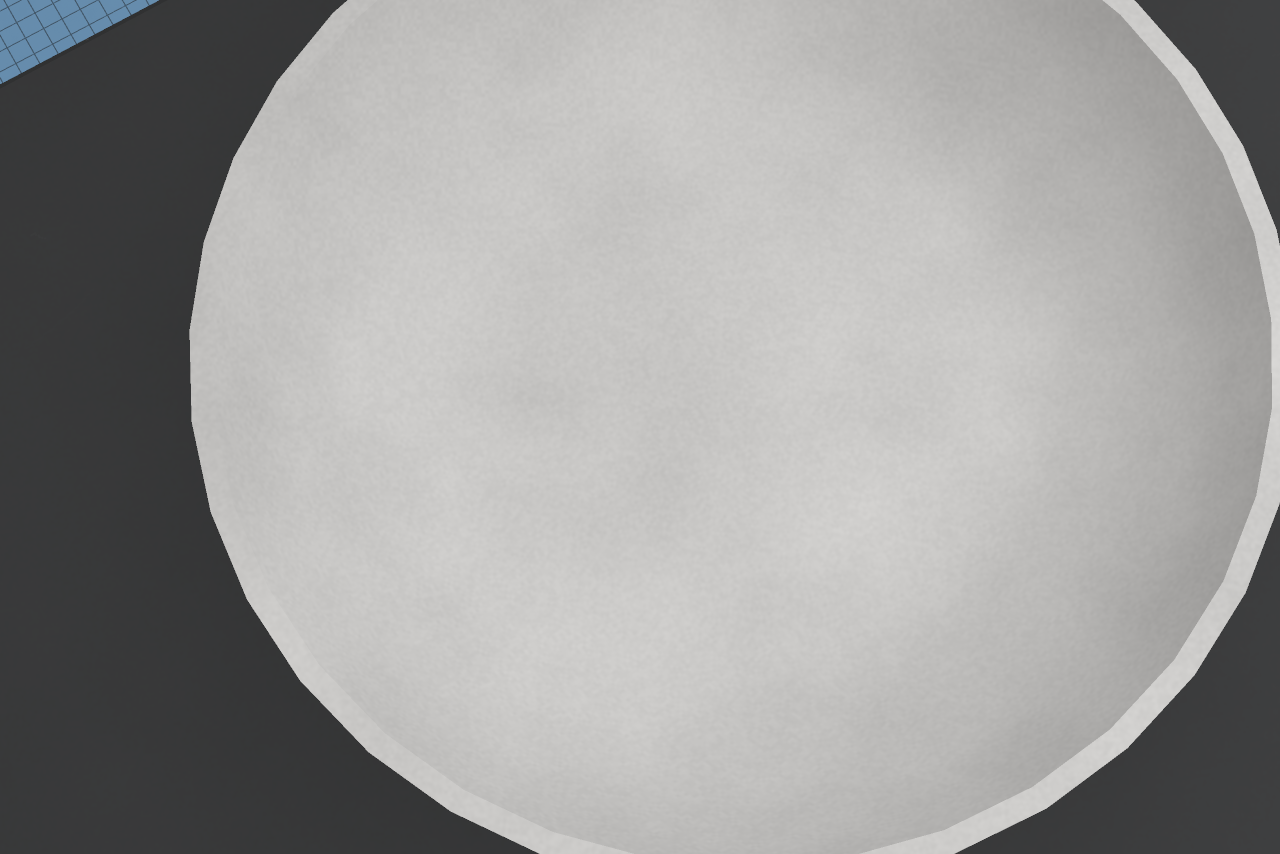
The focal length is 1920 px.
Q1. How far away does the bowl at pixel (741, 406) sit from the point where this was shot?
A: 0.27 m
B: 0.15 m
A1. A

Q2. From the spot at pixel (1123, 619), how far is the bowl at pixel (741, 406)?
A: 0.06 m
B: 0.04 m
C: 0.03 m
D: 0.02 m
A2. A

Q3. Estimate how far from the lens the spot at pixel (1123, 619) is.
A: 0.70 m
B: 0.25 m
C: 0.42 m
D: 0.15 m
A3. B

